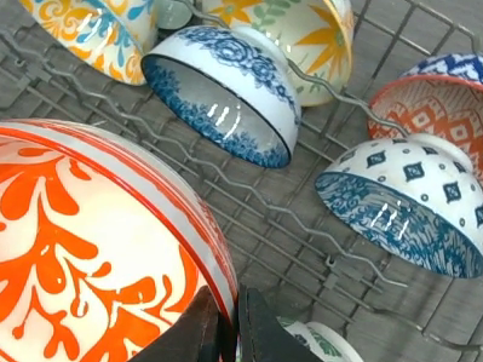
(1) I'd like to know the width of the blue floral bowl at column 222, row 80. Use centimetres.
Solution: About 9.6 cm.
